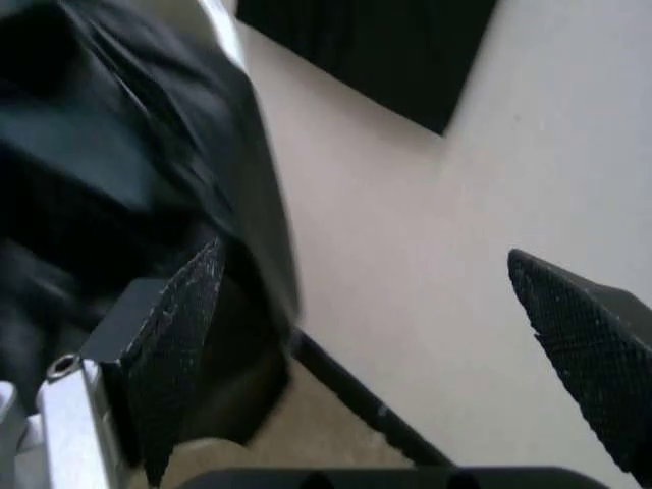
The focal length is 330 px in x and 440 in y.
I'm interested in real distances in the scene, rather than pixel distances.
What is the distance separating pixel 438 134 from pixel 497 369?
0.246m

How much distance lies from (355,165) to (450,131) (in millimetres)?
129

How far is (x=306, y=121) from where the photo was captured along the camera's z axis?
1.557 feet

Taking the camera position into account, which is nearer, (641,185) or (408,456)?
(641,185)

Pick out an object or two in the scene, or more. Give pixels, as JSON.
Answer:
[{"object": "bag-covered bin", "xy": [132, 154]}]

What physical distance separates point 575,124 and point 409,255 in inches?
8.28

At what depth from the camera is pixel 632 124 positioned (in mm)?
296

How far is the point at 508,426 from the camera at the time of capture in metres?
0.454

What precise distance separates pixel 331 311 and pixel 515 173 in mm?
317

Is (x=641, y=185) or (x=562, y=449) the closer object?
(x=641, y=185)

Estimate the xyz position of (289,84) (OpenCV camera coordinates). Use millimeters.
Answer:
(-44, -173, 470)

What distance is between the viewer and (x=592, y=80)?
301 mm

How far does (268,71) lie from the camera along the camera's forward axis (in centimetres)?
48.1

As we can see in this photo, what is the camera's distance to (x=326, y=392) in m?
0.618

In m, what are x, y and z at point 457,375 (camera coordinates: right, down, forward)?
(0.196, 0.138, 0.471)

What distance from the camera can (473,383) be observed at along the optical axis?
18.18 inches

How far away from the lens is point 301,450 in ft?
1.773

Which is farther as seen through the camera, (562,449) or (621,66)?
(562,449)
